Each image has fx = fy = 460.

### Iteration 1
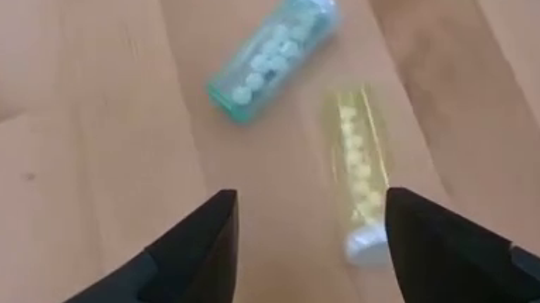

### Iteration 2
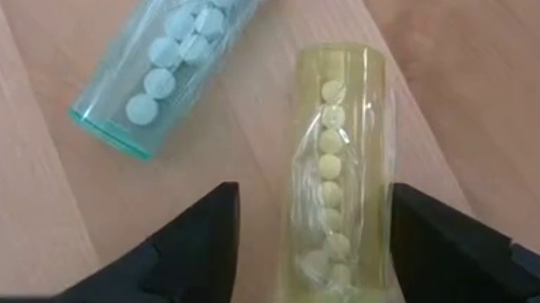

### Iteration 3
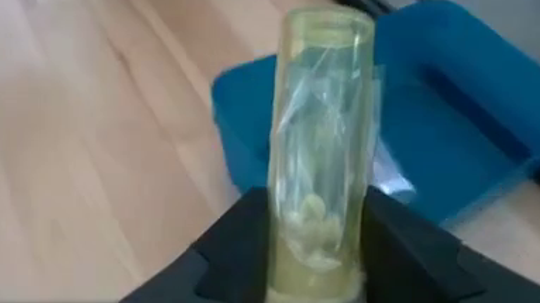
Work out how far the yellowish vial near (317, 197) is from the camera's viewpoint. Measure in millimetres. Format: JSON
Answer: {"value_mm": 103}
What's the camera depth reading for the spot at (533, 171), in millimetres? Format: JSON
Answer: {"value_mm": 281}
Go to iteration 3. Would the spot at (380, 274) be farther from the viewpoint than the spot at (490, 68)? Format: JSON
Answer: {"value": false}
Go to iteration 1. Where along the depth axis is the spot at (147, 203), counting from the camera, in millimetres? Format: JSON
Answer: {"value_mm": 192}
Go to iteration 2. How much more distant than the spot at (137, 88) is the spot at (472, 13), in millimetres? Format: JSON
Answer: {"value_mm": 25}
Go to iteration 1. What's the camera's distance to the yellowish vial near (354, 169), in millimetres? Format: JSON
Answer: {"value_mm": 189}
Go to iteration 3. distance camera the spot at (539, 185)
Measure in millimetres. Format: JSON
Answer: {"value_mm": 302}
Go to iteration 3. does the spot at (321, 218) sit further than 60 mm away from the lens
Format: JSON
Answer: {"value": true}
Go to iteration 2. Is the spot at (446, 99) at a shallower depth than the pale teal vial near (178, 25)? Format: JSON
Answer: {"value": false}
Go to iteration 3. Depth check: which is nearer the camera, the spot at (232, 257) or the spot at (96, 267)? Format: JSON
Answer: {"value": "spot at (232, 257)"}
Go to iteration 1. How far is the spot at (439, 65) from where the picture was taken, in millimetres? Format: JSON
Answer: {"value_mm": 198}
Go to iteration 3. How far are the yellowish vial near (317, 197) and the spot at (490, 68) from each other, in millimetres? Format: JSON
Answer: {"value_mm": 252}
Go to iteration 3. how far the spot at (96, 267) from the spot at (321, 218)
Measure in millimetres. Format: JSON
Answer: {"value_mm": 182}
